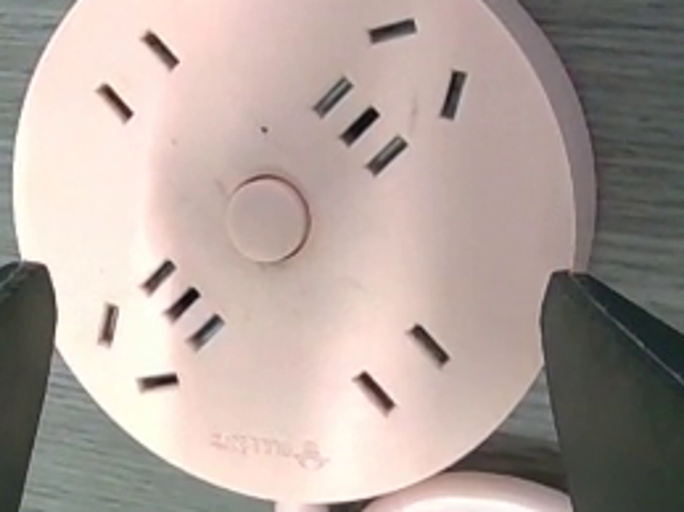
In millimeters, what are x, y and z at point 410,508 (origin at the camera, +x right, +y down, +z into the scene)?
(12, 45, 193)

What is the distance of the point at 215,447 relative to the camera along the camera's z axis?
18.3cm

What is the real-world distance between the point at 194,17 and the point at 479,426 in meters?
0.080

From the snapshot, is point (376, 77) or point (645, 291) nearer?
point (376, 77)

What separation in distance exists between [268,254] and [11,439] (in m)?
0.053

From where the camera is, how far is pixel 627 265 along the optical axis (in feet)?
0.599

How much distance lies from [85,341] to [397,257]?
0.061 metres

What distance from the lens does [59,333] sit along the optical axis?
0.187 m

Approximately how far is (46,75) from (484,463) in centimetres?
10.7

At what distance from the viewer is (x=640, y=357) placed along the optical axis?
0.110 m

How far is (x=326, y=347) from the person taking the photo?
0.562 ft

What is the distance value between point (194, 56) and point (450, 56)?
0.138 ft

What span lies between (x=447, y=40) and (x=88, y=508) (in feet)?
0.450

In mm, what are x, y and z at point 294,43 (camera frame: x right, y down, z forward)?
(-8, -34, 161)

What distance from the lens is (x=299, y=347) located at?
0.567 feet

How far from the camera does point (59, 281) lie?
184 millimetres

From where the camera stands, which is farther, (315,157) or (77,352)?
(77,352)

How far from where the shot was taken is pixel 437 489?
19.2 cm

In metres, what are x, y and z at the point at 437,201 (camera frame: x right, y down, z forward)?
(0.015, -0.009, 0.161)

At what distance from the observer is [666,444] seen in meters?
0.102
